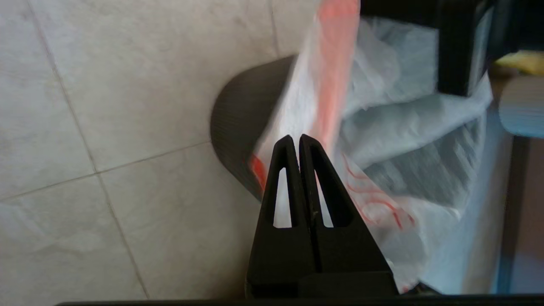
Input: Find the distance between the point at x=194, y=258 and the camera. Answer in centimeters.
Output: 46.9 centimeters
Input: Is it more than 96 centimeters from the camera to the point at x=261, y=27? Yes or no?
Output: No
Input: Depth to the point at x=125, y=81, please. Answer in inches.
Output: 14.5 inches
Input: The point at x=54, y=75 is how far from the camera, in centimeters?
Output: 33.1 centimeters
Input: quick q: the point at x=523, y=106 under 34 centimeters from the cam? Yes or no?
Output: No
